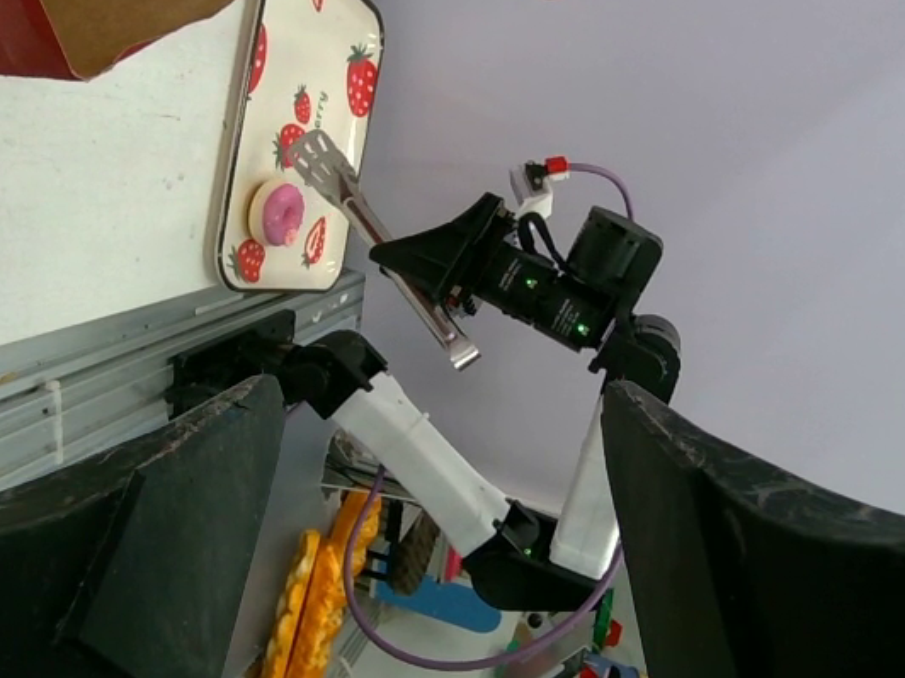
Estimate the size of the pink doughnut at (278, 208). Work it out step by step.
Physical size ~ 6.6 cm
Edge pixels: (276, 179), (276, 245)
Apparent size = 245 - 179 = 66 px
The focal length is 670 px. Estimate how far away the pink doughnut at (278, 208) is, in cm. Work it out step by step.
Depth = focal length * physical size / apparent size = 670 * 6.6 / 66 = 67.0 cm
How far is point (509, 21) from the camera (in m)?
0.825
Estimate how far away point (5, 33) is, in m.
0.140
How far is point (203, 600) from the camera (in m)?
0.105
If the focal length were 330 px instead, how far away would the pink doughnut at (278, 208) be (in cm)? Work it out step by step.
Depth = focal length * physical size / apparent size = 330 * 6.6 / 66 = 33.0 cm
